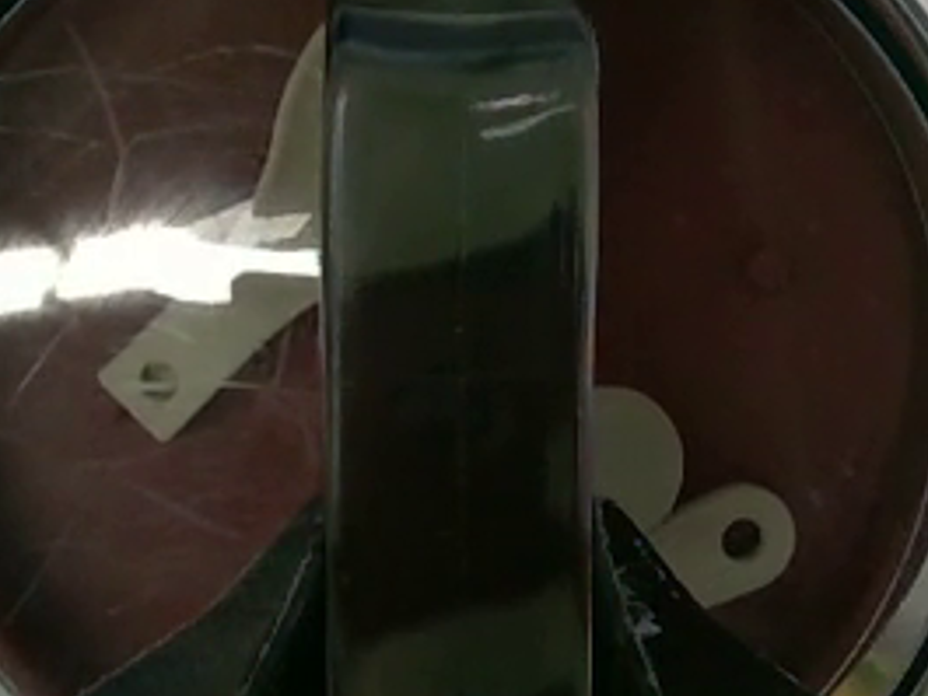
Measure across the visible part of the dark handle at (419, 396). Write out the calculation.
True size ≈ 2.2 cm
Edge pixels: (327, 396), (586, 396)
Size in pixels = 586 − 327 = 259 px
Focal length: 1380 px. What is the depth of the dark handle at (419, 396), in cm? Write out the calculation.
Depth = focal length × true size / size in pixels = 1380 × 2.2 / 259 = 11.7 cm
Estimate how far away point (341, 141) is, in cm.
11.5
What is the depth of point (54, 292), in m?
0.162
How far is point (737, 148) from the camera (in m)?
0.164
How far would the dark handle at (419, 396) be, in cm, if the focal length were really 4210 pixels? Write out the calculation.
Depth = focal length × true size / size in pixels = 4210 × 2.2 / 259 = 35.8 cm
